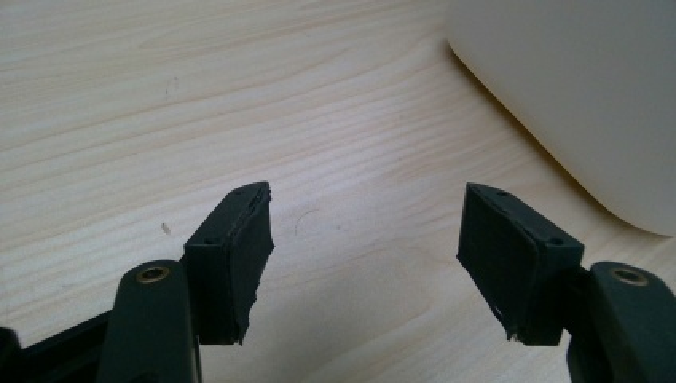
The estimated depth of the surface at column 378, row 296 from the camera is 13 centimeters.
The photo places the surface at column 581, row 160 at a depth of 15 centimeters.
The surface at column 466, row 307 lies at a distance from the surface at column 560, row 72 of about 10 centimeters.
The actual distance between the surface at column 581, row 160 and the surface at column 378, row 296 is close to 11 centimeters.
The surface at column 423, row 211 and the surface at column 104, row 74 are 18 centimeters apart.
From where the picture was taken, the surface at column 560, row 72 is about 14 centimeters away.
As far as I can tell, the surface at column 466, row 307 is 13 centimeters from the camera.
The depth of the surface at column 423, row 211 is 15 centimeters.
